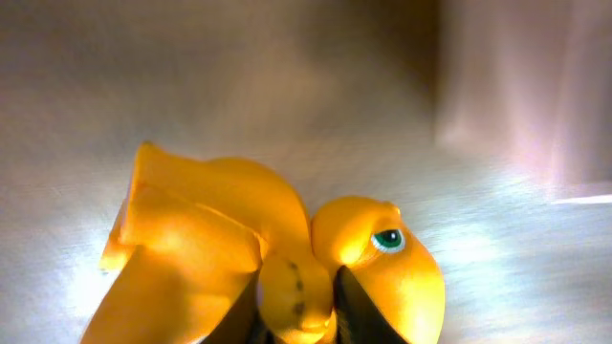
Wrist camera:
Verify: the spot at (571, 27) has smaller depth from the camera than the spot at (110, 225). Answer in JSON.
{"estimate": true}

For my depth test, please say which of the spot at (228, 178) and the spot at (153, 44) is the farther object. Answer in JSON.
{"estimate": "spot at (153, 44)"}

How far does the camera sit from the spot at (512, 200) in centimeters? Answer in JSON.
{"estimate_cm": 20.7}

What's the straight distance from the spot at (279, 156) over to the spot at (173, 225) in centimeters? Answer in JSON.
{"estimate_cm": 9.2}

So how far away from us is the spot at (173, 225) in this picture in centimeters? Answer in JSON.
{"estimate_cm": 10.6}

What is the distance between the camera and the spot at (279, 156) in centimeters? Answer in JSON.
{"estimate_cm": 18.8}

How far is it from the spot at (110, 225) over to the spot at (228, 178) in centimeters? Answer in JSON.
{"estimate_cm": 14.7}

